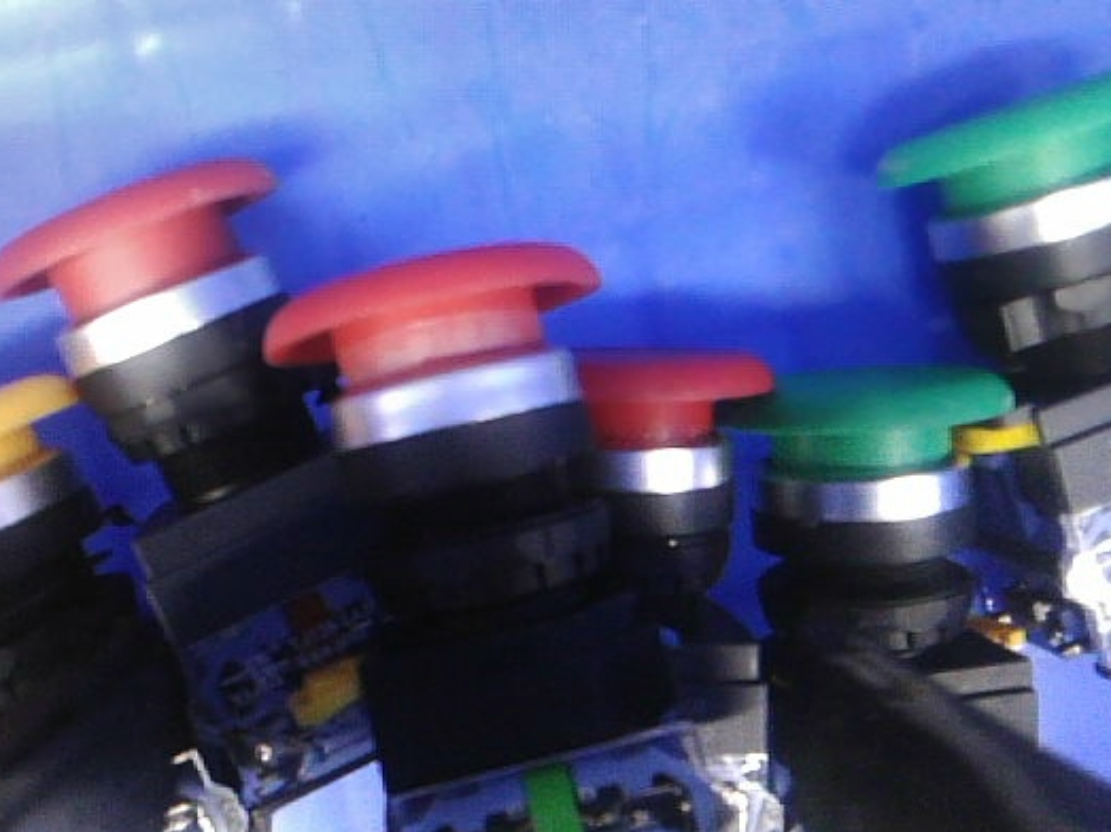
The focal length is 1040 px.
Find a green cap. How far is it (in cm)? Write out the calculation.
Location: (1037, 147)
Endpoints: (1009, 106), (1040, 196)
Apparent span = √((1040 − 1009)² + (196 − 106)²) = 95 px
True span ≈ 1.3 cm
Depth = focal length × true span / apparent span = 1040 × 1.3 / 95 = 14.2 cm
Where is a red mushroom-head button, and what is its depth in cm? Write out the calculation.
Location: (151, 234)
Endpoints: (112, 191), (152, 292)
Apparent span = √((152 − 112)² + (292 − 191)²) = 109 px
True span ≈ 1.2 cm
Depth = focal length × true span / apparent span = 1040 × 1.2 / 109 = 11.4 cm
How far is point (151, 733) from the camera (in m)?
0.11
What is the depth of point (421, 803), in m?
0.11
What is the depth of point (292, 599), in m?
0.13
